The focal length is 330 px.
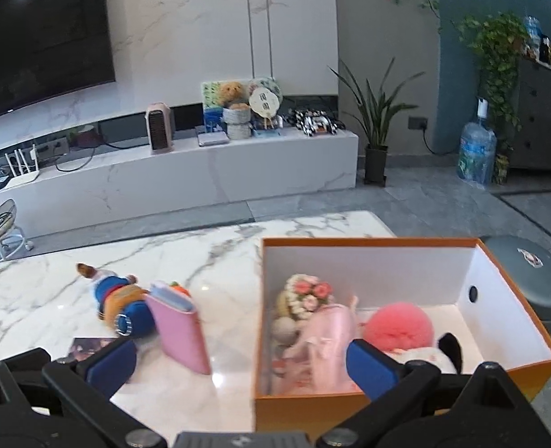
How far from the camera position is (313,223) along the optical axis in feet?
2.178

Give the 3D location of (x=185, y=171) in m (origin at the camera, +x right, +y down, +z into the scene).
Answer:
(-0.428, -0.256, 1.563)

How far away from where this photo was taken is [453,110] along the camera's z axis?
206.2 centimetres

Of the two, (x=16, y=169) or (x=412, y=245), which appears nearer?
(x=412, y=245)

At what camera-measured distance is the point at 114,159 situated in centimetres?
150.0

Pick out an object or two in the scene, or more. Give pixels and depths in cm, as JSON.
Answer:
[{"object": "flower-topped plush", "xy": [305, 294], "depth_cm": 35.3}, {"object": "black ear", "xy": [451, 349], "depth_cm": 28.7}, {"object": "pink pompom", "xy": [399, 325], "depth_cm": 32.5}, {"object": "pink backpack-shaped toy", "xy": [327, 332], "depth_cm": 28.3}]

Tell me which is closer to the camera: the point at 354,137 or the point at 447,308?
the point at 447,308

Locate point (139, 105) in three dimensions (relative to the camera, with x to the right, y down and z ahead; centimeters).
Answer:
(-69.3, -64.1, 159.2)

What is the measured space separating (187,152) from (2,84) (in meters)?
1.108

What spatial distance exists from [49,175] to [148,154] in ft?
1.770

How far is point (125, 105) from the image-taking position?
1570mm

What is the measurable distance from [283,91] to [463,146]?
1232 mm

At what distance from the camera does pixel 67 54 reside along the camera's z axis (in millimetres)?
1259

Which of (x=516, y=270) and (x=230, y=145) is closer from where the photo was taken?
(x=516, y=270)

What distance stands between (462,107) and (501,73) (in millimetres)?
430

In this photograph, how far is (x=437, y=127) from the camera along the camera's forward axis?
2.102m

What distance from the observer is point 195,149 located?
60.32 inches

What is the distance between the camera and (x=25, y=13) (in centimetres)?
106.5
